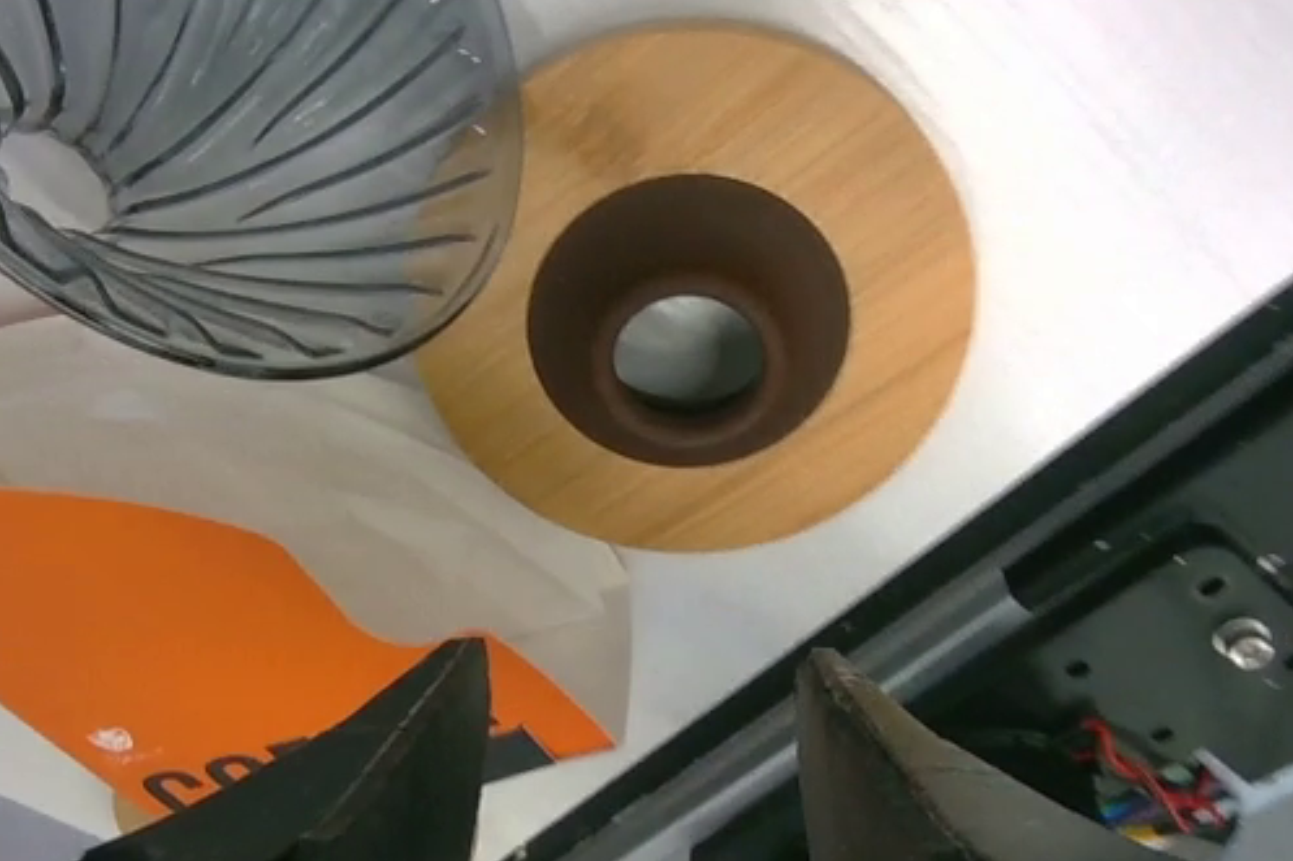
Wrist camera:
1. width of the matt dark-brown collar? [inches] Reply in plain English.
Roughly 2.7 inches.
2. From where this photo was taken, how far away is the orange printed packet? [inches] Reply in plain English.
The camera is 8.4 inches from the orange printed packet.
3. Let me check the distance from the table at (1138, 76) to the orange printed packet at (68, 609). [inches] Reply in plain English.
9.4 inches
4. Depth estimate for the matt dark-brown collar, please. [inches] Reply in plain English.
I'd estimate 8.4 inches.
